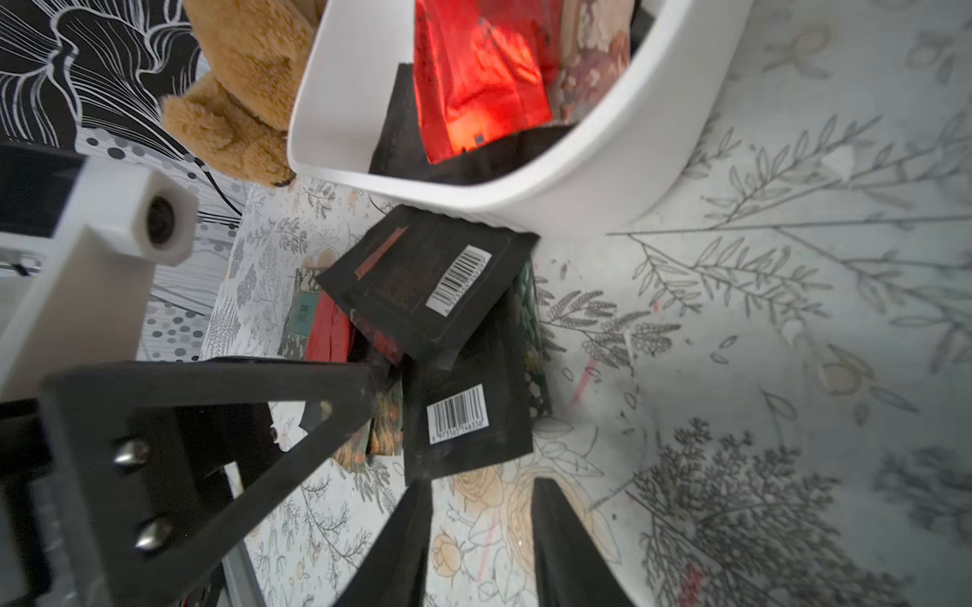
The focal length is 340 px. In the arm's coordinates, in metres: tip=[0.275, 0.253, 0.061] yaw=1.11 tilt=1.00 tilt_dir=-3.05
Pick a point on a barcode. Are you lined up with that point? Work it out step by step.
Barcode: at (457, 416)
Spot straight below the gripper: (560, 481)
Offset right in the picture ≈ -0.039 m
Offset up in the picture ≈ 0.022 m
Picture right, in the arm's axes = (cos(yaw), sin(yaw)) = (cos(1.11), sin(1.11)) = (0.445, 0.896)
Picture up, in the arm's axes = (-sin(yaw), cos(yaw)) = (-0.896, 0.445)
Move = offset right * picture right + offset up * picture up = -0.039 * (0.445, 0.896) + 0.022 * (-0.896, 0.445) = (-0.037, -0.025) m
Goal = tip + move = (0.275, 0.253) + (-0.037, -0.025) = (0.238, 0.228) m
Length of the move = sqrt((-0.037)^2 + (-0.025)^2) = 0.045 m
Lined up (within 0.02 m)? 0.045 >= 0.02, so no
